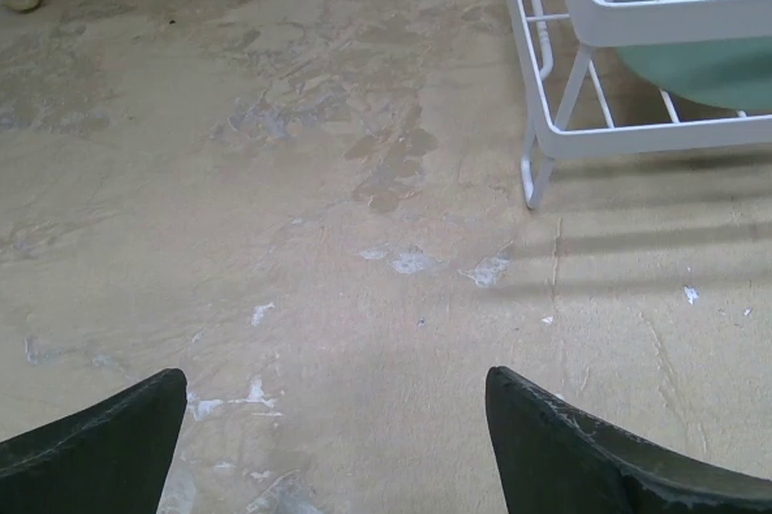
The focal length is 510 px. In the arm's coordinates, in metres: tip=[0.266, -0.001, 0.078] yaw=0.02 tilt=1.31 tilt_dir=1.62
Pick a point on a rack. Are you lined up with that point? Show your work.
Rack: pixel (603, 22)
Going straight down, the gripper lands at: (358, 430)
Gap right in the image ~ 0.085 m
Gap up in the image ~ 0.095 m
Image right, in the arm's axes = (cos(yaw), sin(yaw)) = (cos(0.02), sin(0.02)) = (1.000, 0.020)
Image up, in the arm's axes = (-sin(yaw), cos(yaw)) = (-0.020, 1.000)
Move = gap right * image right + gap up * image up = 0.085 * (1.000, 0.020) + 0.095 * (-0.020, 1.000) = (0.083, 0.097) m
Target = tip + move = (0.266, -0.001) + (0.083, 0.097) = (0.349, 0.096) m
Distance to move = sqrt(0.083**2 + 0.097**2) = 0.128 m
Lined up (within 0.02 m)? 0.128 >= 0.02, so no
